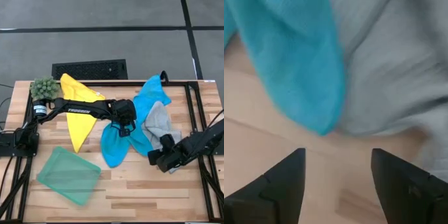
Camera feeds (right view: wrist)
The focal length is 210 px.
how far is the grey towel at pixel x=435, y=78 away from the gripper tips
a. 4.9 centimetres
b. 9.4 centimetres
b
